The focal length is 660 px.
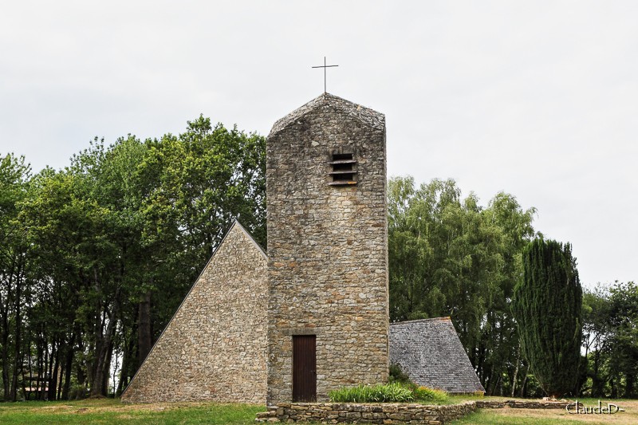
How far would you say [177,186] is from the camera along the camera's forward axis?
30688 mm

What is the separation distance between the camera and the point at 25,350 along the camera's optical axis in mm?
37938

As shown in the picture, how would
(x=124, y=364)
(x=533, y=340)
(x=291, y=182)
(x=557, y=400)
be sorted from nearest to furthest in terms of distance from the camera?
1. (x=291, y=182)
2. (x=557, y=400)
3. (x=533, y=340)
4. (x=124, y=364)

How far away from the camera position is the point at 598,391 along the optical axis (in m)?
39.9

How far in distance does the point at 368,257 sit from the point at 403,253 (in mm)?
20580

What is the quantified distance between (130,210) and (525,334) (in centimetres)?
1958

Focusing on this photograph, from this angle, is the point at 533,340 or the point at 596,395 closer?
the point at 533,340

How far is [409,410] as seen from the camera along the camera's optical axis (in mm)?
14023

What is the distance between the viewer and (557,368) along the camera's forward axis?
29906 mm

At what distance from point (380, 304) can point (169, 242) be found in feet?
51.8

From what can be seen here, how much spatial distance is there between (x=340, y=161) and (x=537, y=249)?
17.5m

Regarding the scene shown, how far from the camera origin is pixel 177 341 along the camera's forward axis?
24.8 meters

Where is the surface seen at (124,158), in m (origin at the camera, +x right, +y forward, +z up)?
(-9.75, 32.91, 2.72)

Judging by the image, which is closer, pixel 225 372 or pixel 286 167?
pixel 286 167

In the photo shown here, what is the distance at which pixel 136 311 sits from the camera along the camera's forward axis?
37031 mm

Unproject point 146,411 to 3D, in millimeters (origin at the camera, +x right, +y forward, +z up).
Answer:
(-5259, 19969, -6048)

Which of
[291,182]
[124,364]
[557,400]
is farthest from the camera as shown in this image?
[124,364]

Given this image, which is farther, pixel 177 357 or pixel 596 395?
pixel 596 395

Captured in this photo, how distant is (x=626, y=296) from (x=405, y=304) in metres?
13.6

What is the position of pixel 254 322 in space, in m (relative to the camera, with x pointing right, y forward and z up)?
(-2.28, 23.27, -3.91)

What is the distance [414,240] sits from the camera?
37719mm

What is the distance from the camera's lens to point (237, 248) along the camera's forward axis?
24219 millimetres

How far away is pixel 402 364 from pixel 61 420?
14477 mm
